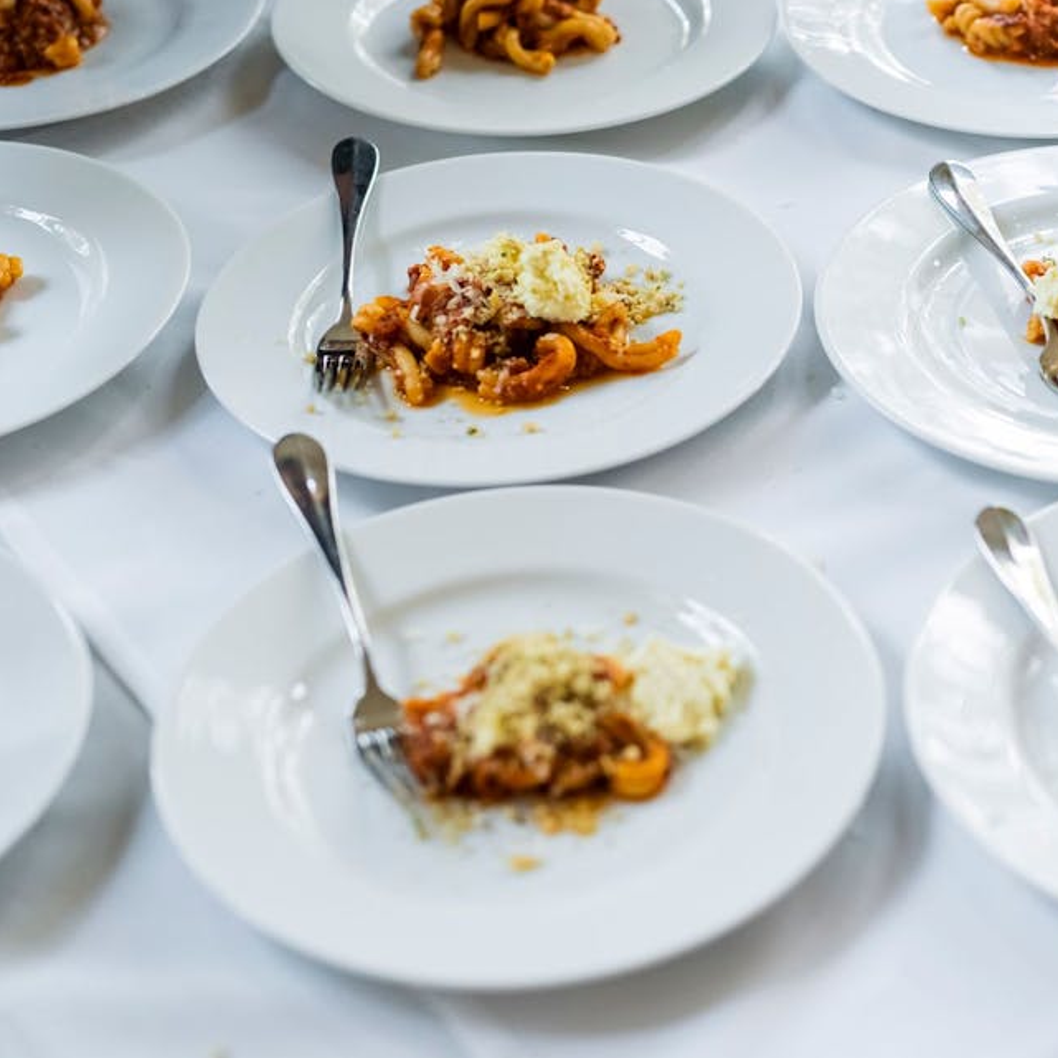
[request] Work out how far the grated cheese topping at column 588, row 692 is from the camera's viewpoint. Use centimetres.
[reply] 91.5 cm
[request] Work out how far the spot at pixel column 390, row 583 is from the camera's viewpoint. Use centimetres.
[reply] 97.8 cm
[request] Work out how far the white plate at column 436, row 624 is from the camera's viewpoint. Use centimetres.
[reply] 97.3 cm
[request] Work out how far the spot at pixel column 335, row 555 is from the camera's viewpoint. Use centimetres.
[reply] 97.5 cm
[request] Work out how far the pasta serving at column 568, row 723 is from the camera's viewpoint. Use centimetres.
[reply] 90.0 cm
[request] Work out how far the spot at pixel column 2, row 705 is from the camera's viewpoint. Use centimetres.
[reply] 92.6 cm
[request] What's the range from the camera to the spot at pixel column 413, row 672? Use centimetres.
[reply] 95.6 cm
